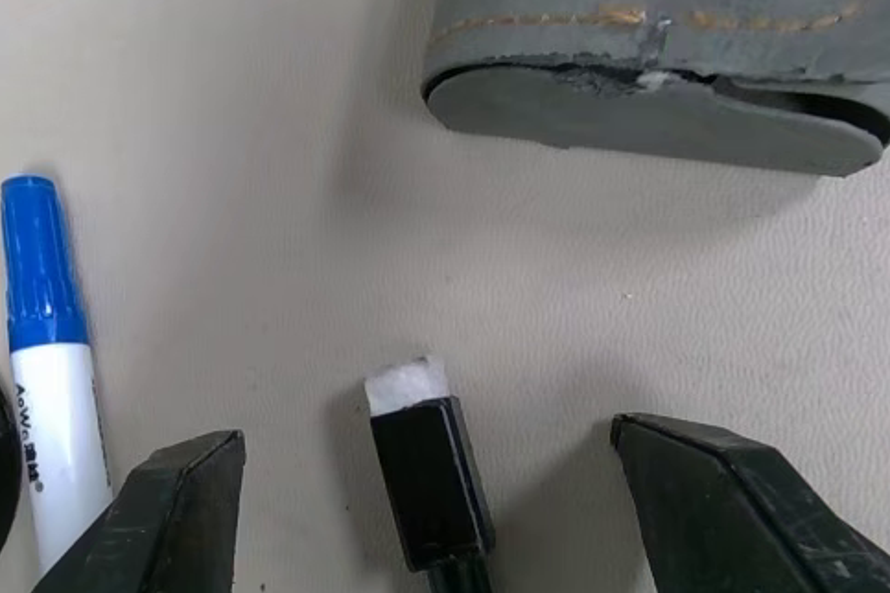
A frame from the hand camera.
In a NumPy image array indexed as img[row, col] with row 0 at the top, is the row index of the blue cap at [45, 313] larger than that of the blue-capped marker at [70, 485]? -> no
Is a small leftward camera yaw a good way to centre the blue cap at [45, 313]? -> yes
If the blue cap at [45, 313] were pushed directly away from the centre of the photo, which way would it move in the image, left or right? -> left
Which side border of the image, left or right, has more space between it and the blue-capped marker at [70, 485]? -> right
